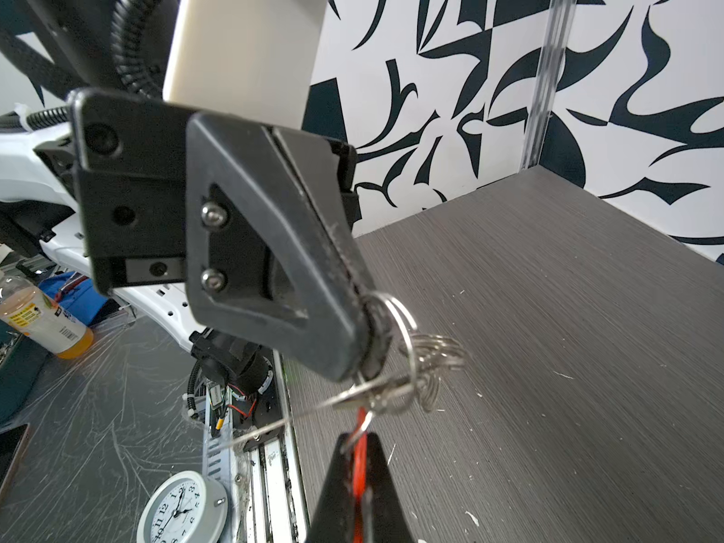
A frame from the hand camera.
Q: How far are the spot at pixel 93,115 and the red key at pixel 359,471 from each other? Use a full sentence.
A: Between the spot at pixel 93,115 and the red key at pixel 359,471, the distance is 112 mm.
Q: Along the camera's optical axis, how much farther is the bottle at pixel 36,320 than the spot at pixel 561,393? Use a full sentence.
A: From the viewpoint, the bottle at pixel 36,320 is farther than the spot at pixel 561,393 by approximately 123 mm.
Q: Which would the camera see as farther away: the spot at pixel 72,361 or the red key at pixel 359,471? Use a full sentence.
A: Of the pair the spot at pixel 72,361 and the red key at pixel 359,471, the one farther out is the spot at pixel 72,361.
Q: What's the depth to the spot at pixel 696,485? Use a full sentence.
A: The spot at pixel 696,485 has a depth from the camera of 322 mm.
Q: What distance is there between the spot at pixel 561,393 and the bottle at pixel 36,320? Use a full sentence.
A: The 3D distance between the spot at pixel 561,393 and the bottle at pixel 36,320 comes to 853 mm.
